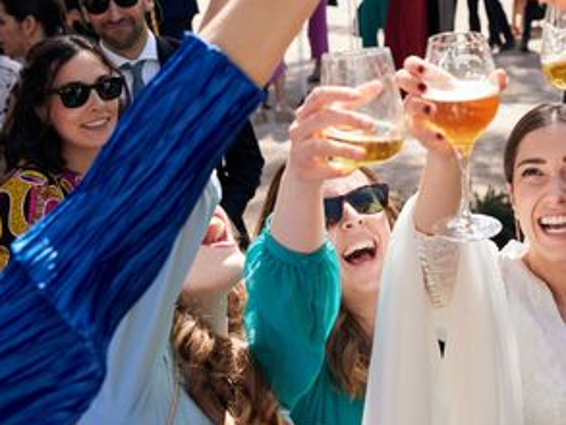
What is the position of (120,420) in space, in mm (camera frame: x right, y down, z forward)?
(-307, 395, 2219)

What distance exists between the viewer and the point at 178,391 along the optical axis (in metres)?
2.31

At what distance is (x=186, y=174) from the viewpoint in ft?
4.19

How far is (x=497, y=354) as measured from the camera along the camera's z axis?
2.32 metres

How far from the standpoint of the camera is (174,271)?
169cm

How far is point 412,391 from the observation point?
226cm

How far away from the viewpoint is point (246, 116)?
1.30 meters

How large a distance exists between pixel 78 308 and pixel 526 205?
5.53 feet

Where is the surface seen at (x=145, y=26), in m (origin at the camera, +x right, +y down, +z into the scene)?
(-0.60, -0.82, 5.01)

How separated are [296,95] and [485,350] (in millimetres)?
10238

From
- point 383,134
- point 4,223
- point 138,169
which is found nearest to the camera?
point 138,169

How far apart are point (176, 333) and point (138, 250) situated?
1.15 meters

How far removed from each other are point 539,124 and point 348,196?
0.52 metres

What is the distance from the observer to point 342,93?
1988 mm

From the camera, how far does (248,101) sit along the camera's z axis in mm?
1280

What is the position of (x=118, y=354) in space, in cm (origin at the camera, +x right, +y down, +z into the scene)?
(-29, 26, 210)

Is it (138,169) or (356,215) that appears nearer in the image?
(138,169)

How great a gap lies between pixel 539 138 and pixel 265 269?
0.84 metres

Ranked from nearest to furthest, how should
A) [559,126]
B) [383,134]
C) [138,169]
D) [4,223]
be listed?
[138,169], [383,134], [559,126], [4,223]

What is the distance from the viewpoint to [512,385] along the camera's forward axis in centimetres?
234

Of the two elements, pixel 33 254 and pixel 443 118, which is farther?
pixel 443 118

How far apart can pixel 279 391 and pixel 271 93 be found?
969 cm

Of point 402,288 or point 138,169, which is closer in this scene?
point 138,169
